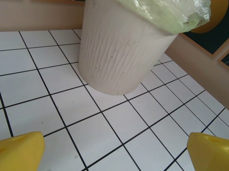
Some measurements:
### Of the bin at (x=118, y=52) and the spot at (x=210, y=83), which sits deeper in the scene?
Probably the spot at (x=210, y=83).

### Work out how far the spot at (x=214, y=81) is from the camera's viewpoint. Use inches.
Looks like 26.1 in.

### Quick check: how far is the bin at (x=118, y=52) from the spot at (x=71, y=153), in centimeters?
~23.7 cm

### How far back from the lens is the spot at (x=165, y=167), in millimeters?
Estimated at 344 mm.

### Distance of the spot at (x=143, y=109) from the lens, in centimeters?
44.7 cm from the camera.

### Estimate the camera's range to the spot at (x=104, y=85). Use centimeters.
Roughly 41.2 cm from the viewpoint.

